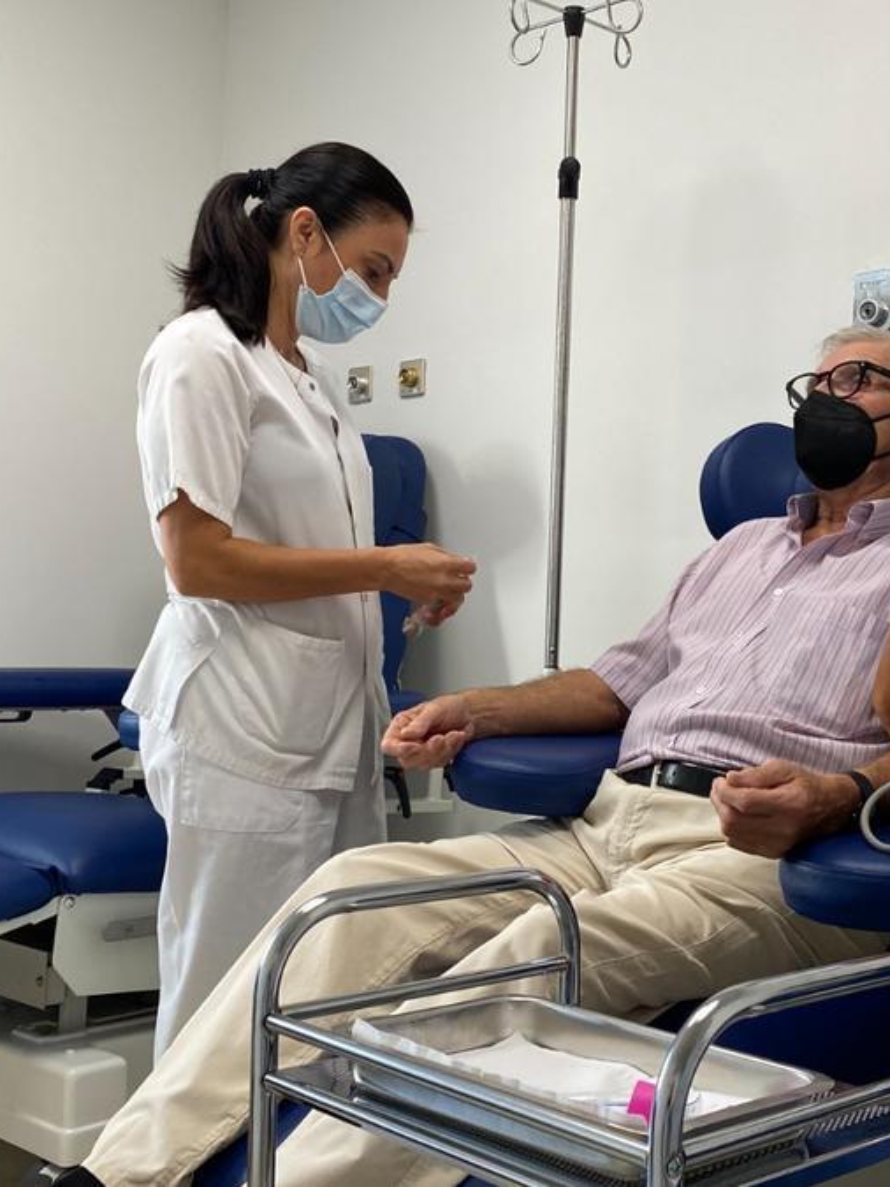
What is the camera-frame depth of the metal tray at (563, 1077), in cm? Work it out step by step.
Edges: (351, 1025), (831, 1090)
Real size parallel to the image plane ≈ 37.4 cm
Size in the image = √((831 − 351)² + (1090 − 1025)²) = 484 px
Focal length ≈ 1550 px
Depth = focal length × real size / size in the image = 1550 × 37.4 / 484 = 119.8 cm
